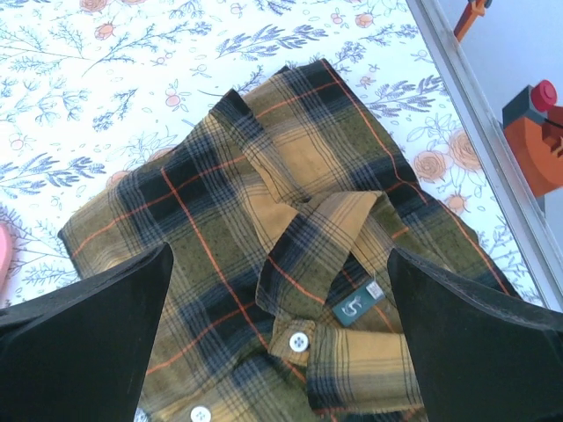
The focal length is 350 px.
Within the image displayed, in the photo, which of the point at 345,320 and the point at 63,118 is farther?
the point at 63,118

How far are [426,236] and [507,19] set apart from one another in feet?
0.71

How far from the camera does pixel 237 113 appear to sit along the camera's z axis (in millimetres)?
241

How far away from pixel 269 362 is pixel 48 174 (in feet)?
0.79

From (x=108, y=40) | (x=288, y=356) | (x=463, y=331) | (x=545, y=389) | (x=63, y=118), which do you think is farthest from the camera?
(x=108, y=40)

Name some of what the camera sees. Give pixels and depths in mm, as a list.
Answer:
- plaid shirt (291, 220): 230 mm

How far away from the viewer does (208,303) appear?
0.23 meters

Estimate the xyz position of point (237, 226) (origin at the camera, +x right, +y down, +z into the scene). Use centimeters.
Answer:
(-3.2, 1.2, 24.2)

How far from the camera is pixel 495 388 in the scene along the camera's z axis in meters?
0.07

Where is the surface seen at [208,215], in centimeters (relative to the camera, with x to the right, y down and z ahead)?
(-5.2, 0.4, 24.5)

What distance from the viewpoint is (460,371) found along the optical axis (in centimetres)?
9.0

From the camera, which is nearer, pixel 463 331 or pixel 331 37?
pixel 463 331

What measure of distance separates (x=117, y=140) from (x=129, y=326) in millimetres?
236

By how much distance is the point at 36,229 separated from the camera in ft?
0.91

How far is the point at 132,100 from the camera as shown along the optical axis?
0.31 metres

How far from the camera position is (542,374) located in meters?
0.06

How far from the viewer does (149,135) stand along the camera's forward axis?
303mm

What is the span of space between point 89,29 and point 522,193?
1.446ft
